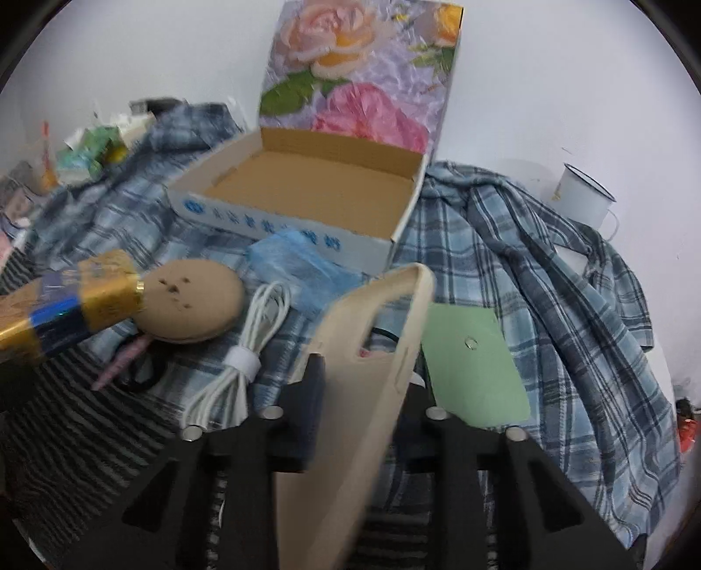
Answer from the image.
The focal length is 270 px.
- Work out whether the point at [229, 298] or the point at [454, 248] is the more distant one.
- The point at [454, 248], I'd say.
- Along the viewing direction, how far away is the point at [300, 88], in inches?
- Approximately 13.1in.
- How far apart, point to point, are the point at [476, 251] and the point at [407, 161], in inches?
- About 5.9in, straight-line.
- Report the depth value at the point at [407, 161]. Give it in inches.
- Close to 11.8in.
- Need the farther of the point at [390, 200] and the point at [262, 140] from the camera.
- The more distant is the point at [262, 140].
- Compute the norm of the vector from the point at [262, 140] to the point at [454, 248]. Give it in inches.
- They're about 12.1in apart.
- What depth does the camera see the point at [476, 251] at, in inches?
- It's roughly 9.0in from the lens.
